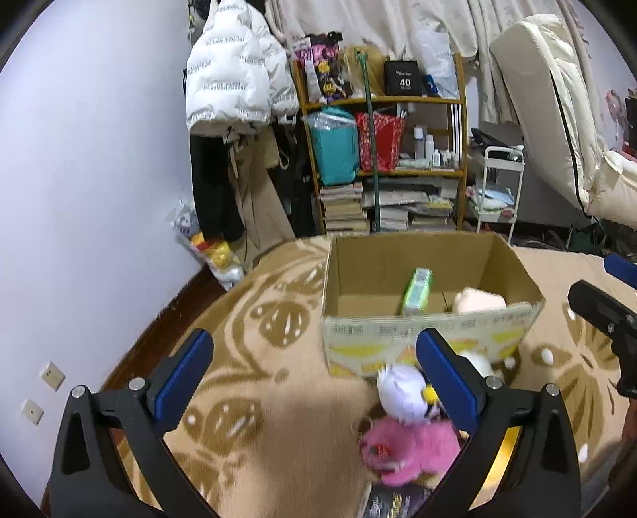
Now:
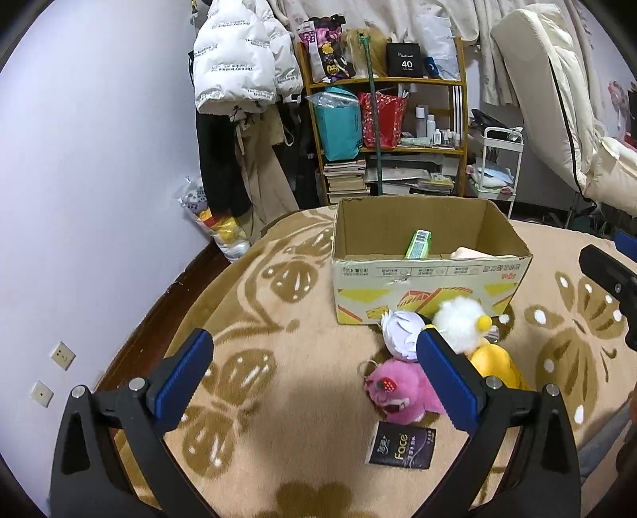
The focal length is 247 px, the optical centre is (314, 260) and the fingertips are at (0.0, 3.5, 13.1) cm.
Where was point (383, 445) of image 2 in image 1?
[375, 508]
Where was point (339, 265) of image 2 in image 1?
[331, 322]
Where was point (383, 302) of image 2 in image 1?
[380, 357]
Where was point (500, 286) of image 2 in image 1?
[508, 334]
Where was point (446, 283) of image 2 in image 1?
[451, 336]
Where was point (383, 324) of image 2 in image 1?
[379, 383]
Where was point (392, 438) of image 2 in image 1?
[385, 499]
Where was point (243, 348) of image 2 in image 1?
[228, 396]
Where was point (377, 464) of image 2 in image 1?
out of view
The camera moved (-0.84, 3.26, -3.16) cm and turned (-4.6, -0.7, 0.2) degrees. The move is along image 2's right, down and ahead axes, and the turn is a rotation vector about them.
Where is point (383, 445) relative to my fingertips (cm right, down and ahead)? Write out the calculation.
Match in image 1: (375, 508)
Lens distortion: too large to triangulate
Depth ≈ 17.4 cm
Right of the camera ≈ 6.4 cm
Down from the camera ≈ 17.2 cm
From the fingertips = (right, down, depth) - fingertips = (6.4, 17.2, 17.4) - (0.0, 3.5, 13.1) = (6.4, 13.7, 4.3) cm
Between the fingers? no
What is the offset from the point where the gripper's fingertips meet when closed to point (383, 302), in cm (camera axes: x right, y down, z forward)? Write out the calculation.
Match in image 1: (380, 357)
Lens distortion: too large to triangulate
Depth ≈ 27.5 cm
Right of the camera ≈ 8.0 cm
Down from the camera ≈ 4.9 cm
From the fingertips = (right, down, depth) - fingertips = (8.0, 4.9, 27.5) - (0.0, 3.5, 13.1) = (8.0, 1.4, 14.4) cm
Between the fingers? no
